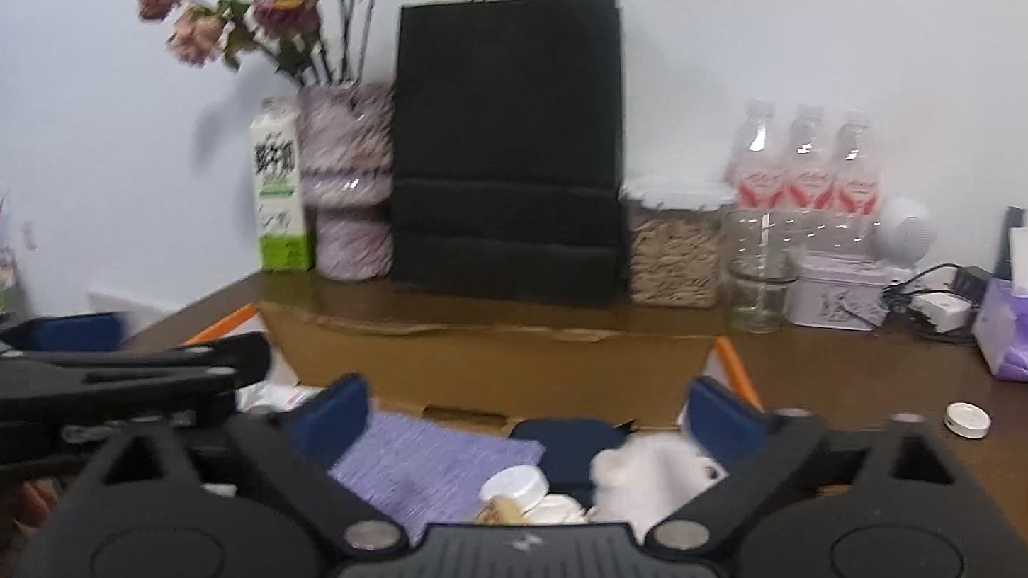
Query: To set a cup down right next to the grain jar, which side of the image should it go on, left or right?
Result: right
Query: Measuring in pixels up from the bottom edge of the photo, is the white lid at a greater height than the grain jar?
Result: no
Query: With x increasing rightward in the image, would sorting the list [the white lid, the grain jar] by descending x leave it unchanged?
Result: no
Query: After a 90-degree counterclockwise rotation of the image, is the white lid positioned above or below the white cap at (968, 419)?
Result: below
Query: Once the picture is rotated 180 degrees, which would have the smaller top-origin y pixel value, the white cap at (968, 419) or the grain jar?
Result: the white cap
